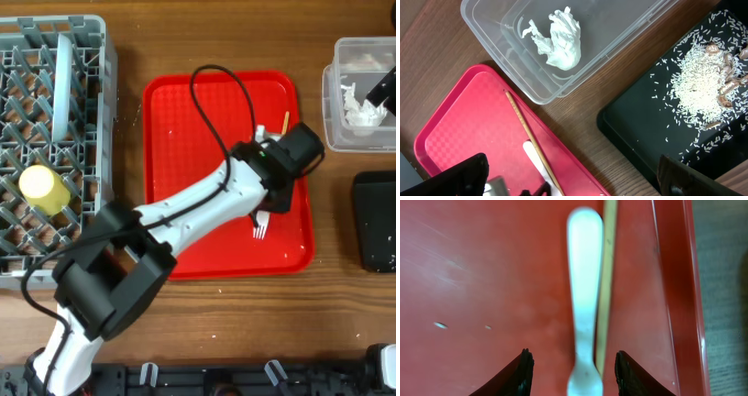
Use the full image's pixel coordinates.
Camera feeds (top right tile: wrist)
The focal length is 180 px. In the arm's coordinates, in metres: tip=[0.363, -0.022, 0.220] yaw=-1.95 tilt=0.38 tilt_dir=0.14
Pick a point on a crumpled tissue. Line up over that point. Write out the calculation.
Crumpled tissue: pixel (557, 40)
Where the gripper would land: (598, 104)
Gap right in the picture ≈ -0.063 m
Gap up in the picture ≈ 0.107 m
Picture right, in the arm's axes = (cos(yaw), sin(yaw)) = (cos(-1.95), sin(-1.95)) = (-0.370, -0.929)
Picture up, in the arm's axes = (-sin(yaw), cos(yaw)) = (0.929, -0.370)
Move = gap right × picture right + gap up × picture up = -0.063 × (-0.370, -0.929) + 0.107 × (0.929, -0.370) = (0.123, 0.019) m
Target = tip + move = (0.363, -0.022) + (0.123, 0.019) = (0.486, -0.003) m
Length of the move = √(0.123² + 0.019²) = 0.124 m
Lined up before moving (within 0.02 m)? 0.124 ≥ 0.02, so no
